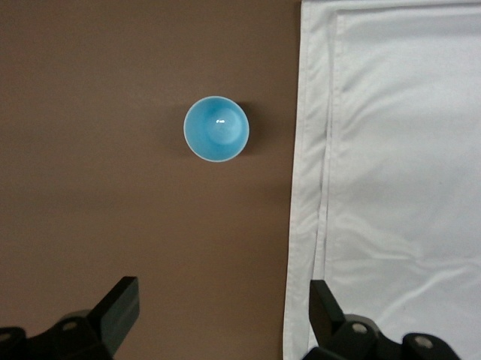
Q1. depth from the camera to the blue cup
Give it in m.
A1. 0.419 metres

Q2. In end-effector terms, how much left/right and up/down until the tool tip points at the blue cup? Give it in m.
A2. 0.029 metres left, 0.124 metres up

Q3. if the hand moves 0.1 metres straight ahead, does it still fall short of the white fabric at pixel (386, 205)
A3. yes

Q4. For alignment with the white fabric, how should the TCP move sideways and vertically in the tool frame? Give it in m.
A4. 0.226 metres right, 0.004 metres up

